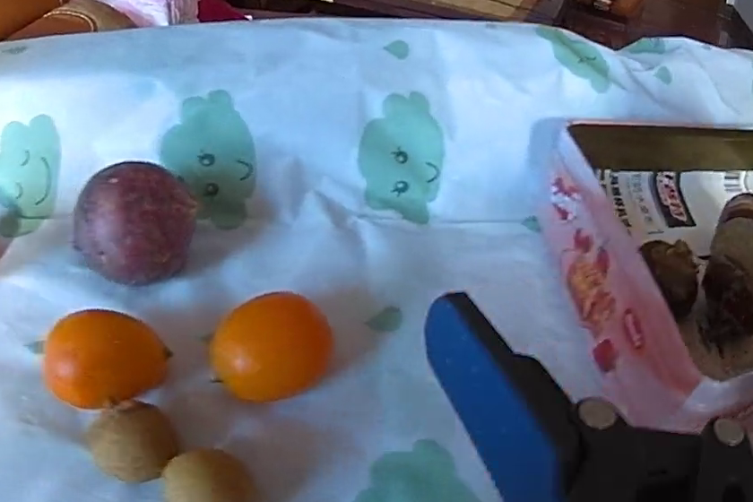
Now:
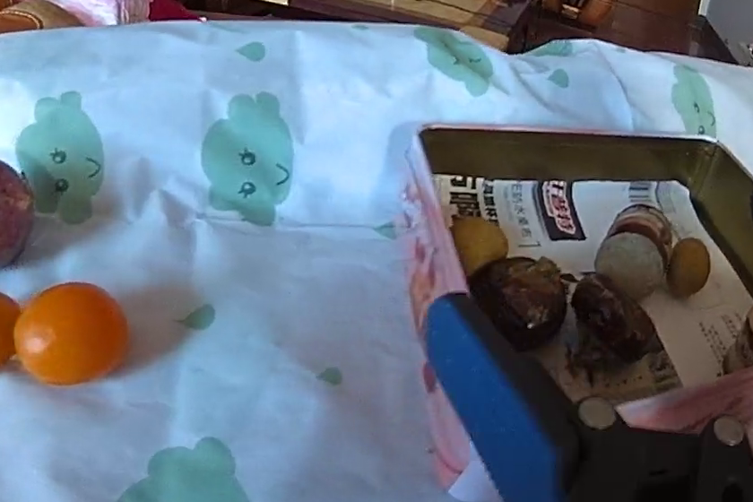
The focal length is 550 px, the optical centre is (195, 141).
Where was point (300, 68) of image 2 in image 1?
[444, 66]
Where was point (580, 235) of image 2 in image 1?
[691, 221]
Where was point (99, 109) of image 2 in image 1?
[250, 109]
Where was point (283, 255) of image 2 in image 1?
[447, 252]
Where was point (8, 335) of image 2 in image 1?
[202, 353]
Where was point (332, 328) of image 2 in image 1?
[509, 320]
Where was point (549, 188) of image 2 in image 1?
[662, 179]
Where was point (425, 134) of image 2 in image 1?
[573, 130]
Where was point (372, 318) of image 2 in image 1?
[540, 308]
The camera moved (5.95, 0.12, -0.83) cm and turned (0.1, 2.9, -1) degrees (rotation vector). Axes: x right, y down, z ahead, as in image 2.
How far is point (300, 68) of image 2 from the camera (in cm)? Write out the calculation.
Same point in image 1: (444, 66)
Lens distortion: too large to triangulate
Estimated depth ≈ 26.5 cm
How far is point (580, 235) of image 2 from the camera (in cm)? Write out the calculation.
Same point in image 1: (691, 221)
Lens distortion: too large to triangulate
Estimated depth ≈ 21.6 cm
